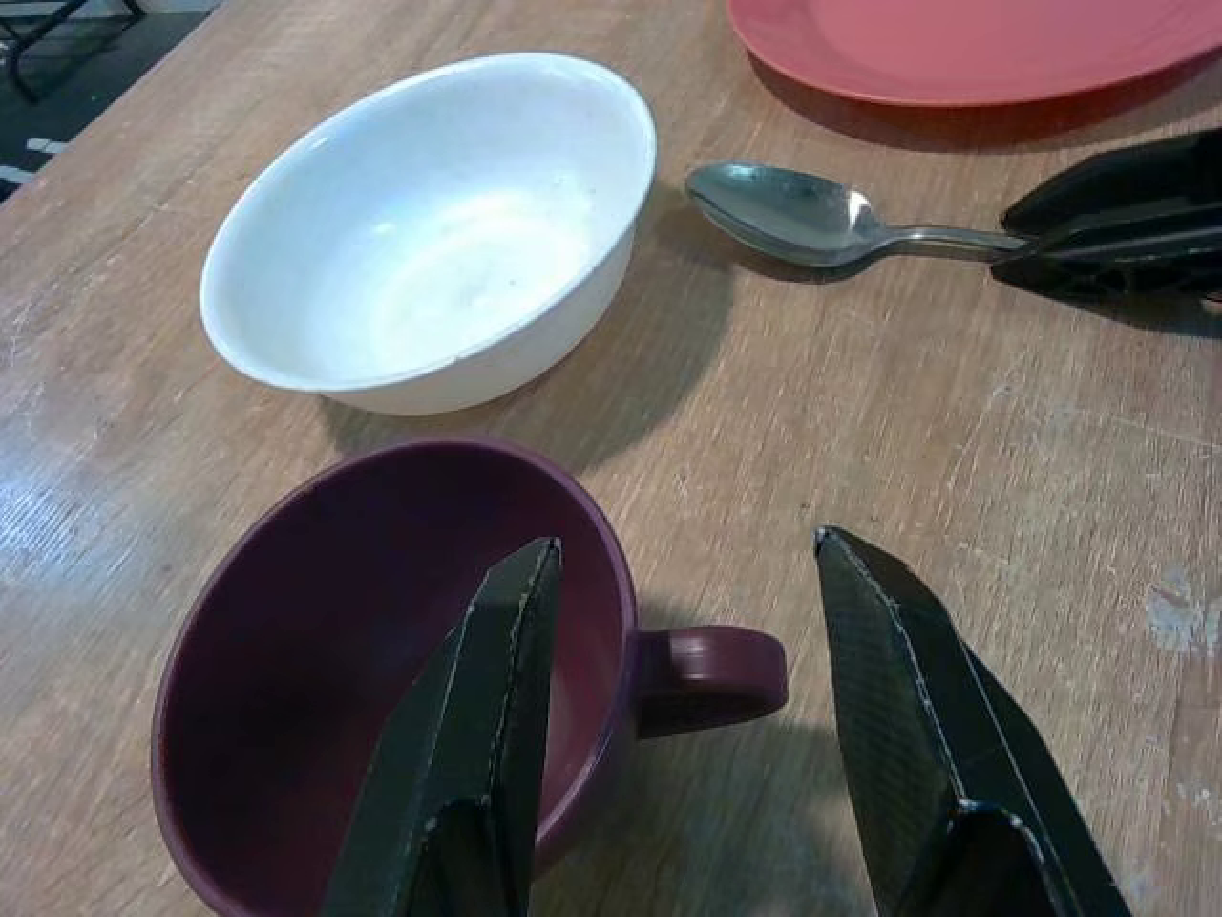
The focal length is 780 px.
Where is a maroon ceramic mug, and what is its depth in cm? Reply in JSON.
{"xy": [340, 543], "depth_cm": 17.6}
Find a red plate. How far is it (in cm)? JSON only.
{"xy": [898, 52], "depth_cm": 30.0}
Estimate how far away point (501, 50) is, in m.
0.39
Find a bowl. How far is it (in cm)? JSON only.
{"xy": [434, 243], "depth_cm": 29.7}
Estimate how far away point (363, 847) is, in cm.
6.2
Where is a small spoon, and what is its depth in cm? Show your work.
Position in the image: (799, 218)
Opposite edges: (838, 271), (861, 196)
Span in the image = sqrt((861 - 838)^2 + (271 - 196)^2) = 78 px
True span: about 2.6 cm
Distance from the camera = focal length * true span / span in the image = 780 * 2.6 / 78 = 26.0 cm
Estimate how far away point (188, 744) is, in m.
0.15
